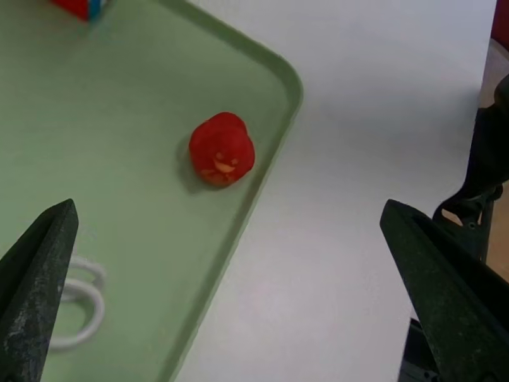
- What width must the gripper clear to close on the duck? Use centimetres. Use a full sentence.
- Measured across, the duck comes to 4.2 centimetres.
